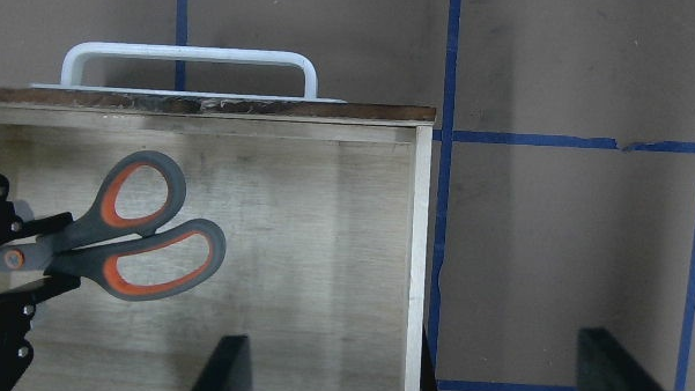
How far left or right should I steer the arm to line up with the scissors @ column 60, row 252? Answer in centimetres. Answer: 18.7 centimetres to the left, roughly.
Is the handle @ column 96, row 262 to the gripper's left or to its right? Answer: left
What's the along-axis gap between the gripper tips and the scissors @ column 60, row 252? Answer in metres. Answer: Still 0.138 metres.
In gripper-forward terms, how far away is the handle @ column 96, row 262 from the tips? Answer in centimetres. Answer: 13.4 centimetres.
